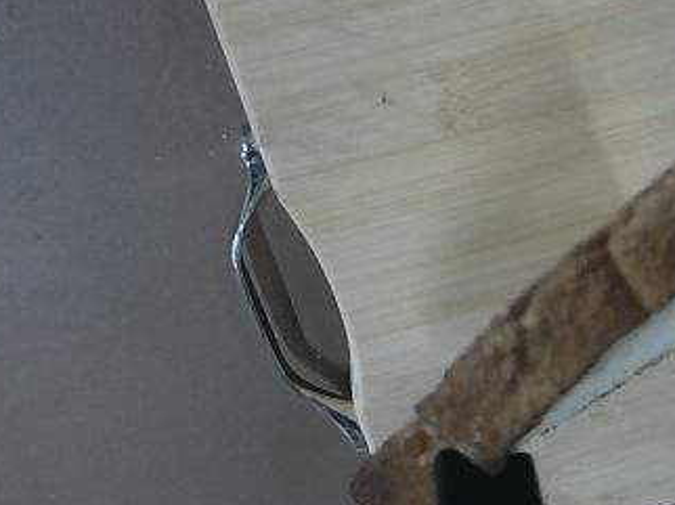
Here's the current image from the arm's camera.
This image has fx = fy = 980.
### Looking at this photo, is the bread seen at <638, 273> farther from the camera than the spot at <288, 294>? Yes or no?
No.

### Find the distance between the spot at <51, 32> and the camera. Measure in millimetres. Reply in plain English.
Its depth is about 228 mm.

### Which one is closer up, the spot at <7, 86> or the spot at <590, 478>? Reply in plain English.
The closer one is the spot at <7, 86>.

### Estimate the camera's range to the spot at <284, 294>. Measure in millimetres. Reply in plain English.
Close to 280 mm.

